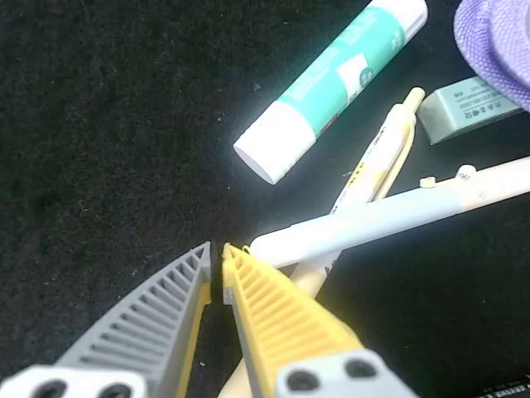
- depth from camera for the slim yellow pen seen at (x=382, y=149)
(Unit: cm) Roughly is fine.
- about 13 centimetres
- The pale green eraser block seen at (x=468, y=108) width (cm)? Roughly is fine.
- about 2 centimetres
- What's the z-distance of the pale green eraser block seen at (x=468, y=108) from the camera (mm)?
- about 131 millimetres
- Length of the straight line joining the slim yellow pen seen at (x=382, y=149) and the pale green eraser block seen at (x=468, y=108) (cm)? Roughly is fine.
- about 3 centimetres
